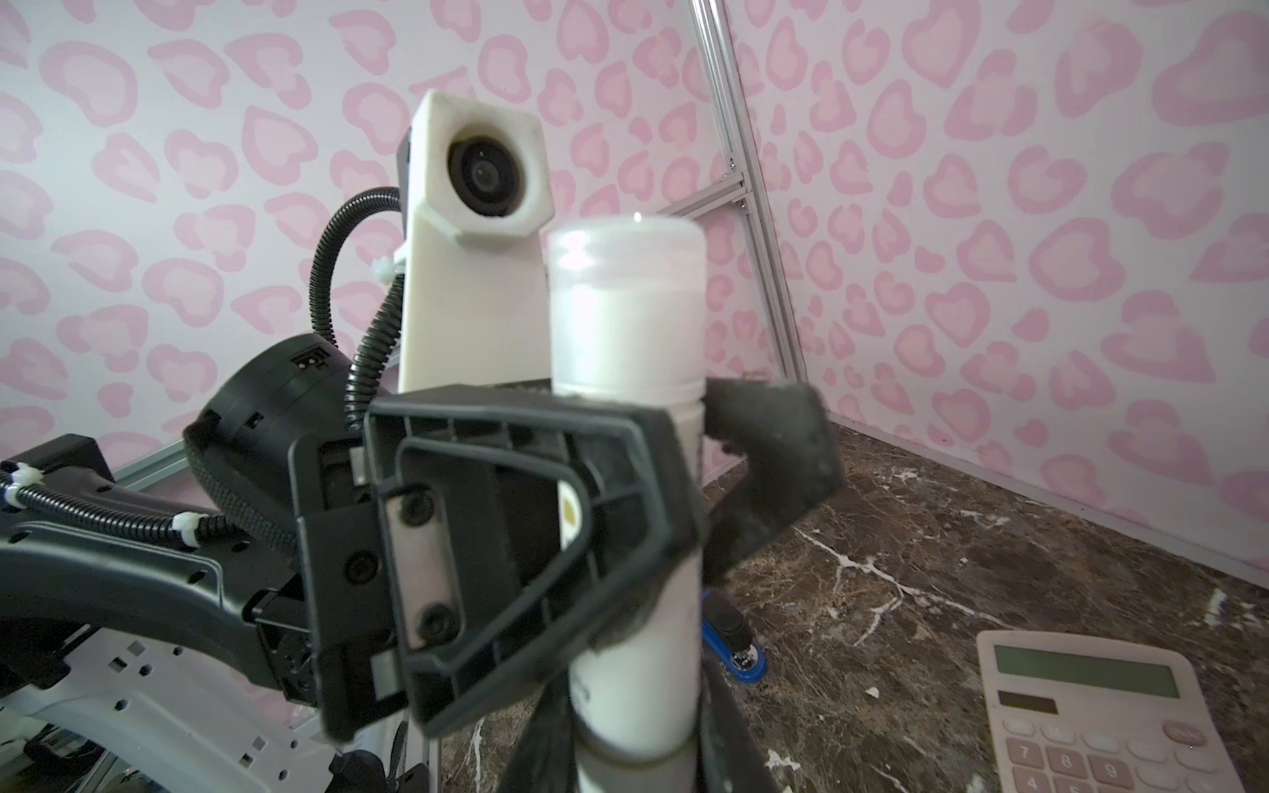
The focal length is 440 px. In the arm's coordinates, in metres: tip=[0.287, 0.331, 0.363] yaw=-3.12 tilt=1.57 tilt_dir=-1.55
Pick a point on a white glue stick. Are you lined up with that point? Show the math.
White glue stick: pixel (629, 323)
Spot straight below the gripper: (625, 652)
Error right in the image ≈ 0.026 m
Error up in the image ≈ -0.004 m
Image right, in the arm's axes = (cos(yaw), sin(yaw)) = (cos(-3.12), sin(-3.12)) = (-1.000, -0.022)
Image up, in the arm's axes = (-sin(yaw), cos(yaw)) = (0.022, -1.000)
Move = error right * image right + error up * image up = 0.026 * (-1.000, -0.022) + (-0.004) * (0.022, -1.000) = (-0.026, 0.003) m
Target = tip + move = (0.287, 0.331) + (-0.026, 0.003) = (0.261, 0.334) m
Distance to move = sqrt((-0.026)^2 + 0.003^2) = 0.026 m
Lined up (within 0.02 m)? 0.026 >= 0.02, so no
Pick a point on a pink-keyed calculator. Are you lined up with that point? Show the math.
Pink-keyed calculator: pixel (1097, 713)
Spot straight below the gripper: (625, 652)
Error right in the image ≈ 0.222 m
Error up in the image ≈ 0.119 m, after correcting for the viewing angle (in raw pixels, the point is below the landing spot)
Image right, in the arm's axes = (cos(yaw), sin(yaw)) = (cos(-3.12), sin(-3.12)) = (-1.000, -0.022)
Image up, in the arm's axes = (-sin(yaw), cos(yaw)) = (0.022, -1.000)
Move = error right * image right + error up * image up = 0.222 * (-1.000, -0.022) + 0.119 * (0.022, -1.000) = (-0.219, -0.124) m
Target = tip + move = (0.287, 0.331) + (-0.219, -0.124) = (0.068, 0.207) m
Distance to move = sqrt((-0.219)^2 + (-0.124)^2) = 0.252 m
Lined up (within 0.02 m)? 0.252 >= 0.02, so no
